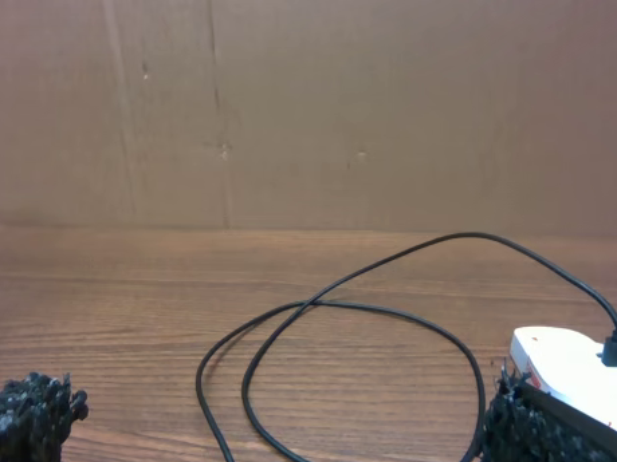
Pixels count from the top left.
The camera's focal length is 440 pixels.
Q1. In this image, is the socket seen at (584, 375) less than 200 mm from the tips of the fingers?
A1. no

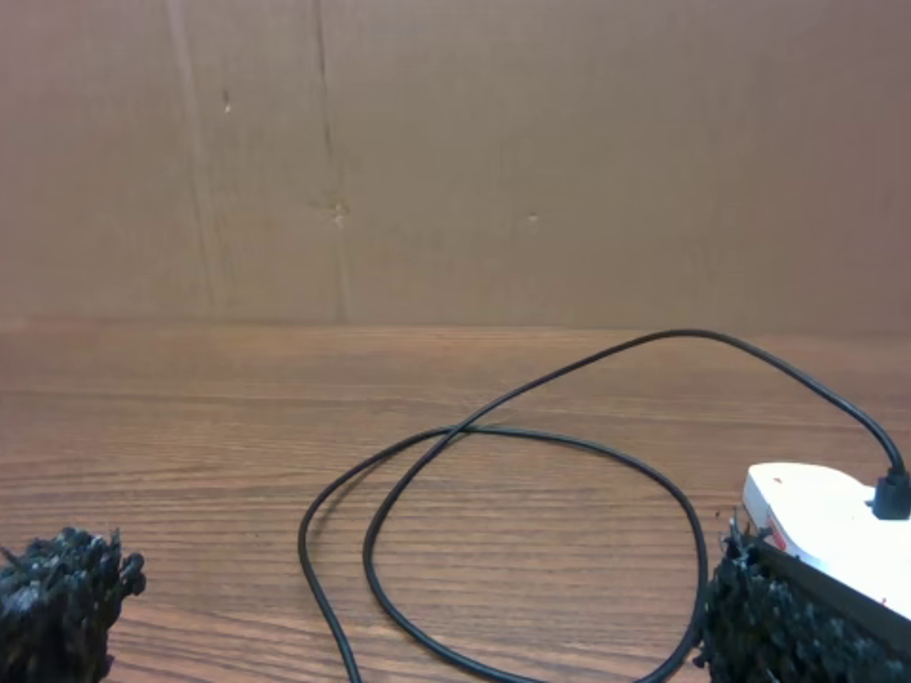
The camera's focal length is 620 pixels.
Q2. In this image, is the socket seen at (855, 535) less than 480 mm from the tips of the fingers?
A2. yes

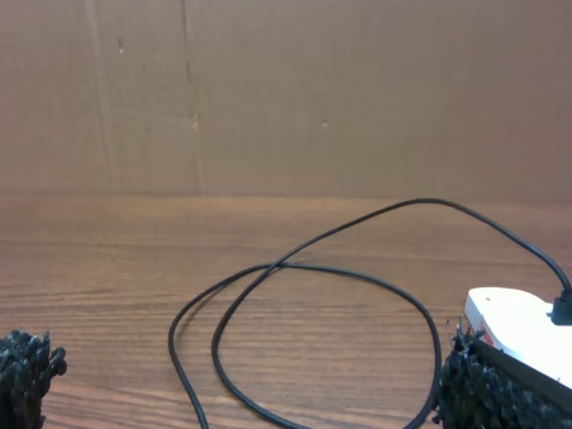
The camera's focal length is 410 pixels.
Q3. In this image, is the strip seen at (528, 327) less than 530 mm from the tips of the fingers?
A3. yes

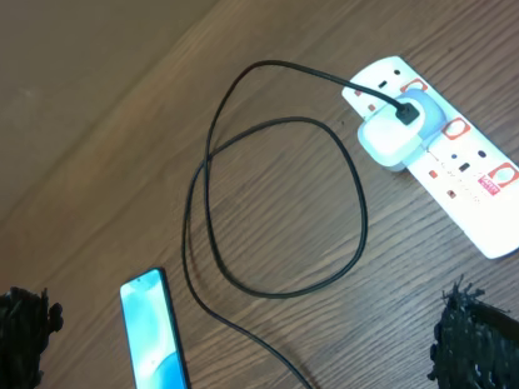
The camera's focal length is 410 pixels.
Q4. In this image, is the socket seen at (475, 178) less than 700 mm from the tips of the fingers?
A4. yes

